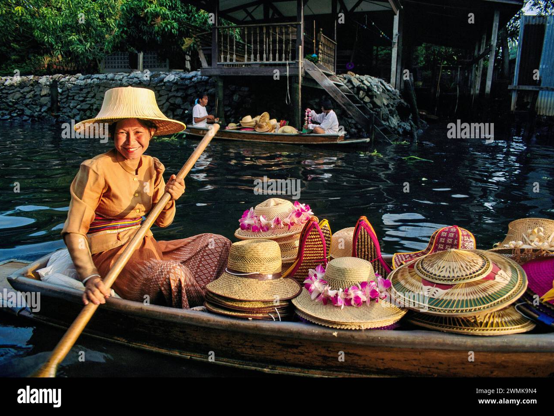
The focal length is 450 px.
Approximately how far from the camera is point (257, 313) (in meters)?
2.63

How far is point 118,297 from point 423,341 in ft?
6.02

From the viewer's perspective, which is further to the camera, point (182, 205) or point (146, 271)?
point (182, 205)

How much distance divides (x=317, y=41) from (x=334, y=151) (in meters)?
4.38

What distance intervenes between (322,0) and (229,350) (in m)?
14.8

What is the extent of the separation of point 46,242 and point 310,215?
3.20 metres

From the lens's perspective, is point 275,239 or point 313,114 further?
point 313,114

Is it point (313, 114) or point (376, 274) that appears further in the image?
point (313, 114)

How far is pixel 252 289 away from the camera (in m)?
2.69

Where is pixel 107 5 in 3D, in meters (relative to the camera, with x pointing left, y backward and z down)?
(7.93, -20.95, -9.45)

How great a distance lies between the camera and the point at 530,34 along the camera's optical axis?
14523mm

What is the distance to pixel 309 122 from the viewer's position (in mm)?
13070

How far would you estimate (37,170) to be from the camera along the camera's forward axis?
30.3ft

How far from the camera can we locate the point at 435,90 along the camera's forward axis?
774 inches

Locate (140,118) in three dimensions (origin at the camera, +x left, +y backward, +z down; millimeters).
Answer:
(838, -2762, -550)

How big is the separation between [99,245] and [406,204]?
5041 millimetres

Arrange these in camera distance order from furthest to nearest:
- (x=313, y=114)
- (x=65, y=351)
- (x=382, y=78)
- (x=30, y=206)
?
(x=382, y=78), (x=313, y=114), (x=30, y=206), (x=65, y=351)

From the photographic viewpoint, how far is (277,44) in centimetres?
1237

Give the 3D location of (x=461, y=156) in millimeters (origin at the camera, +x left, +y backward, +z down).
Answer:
(-4751, -11547, -1320)

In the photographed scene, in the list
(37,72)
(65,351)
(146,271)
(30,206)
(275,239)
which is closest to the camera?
(65,351)

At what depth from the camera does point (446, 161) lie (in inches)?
423

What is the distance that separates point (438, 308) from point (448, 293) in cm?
11

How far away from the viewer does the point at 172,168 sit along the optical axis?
9.73 metres
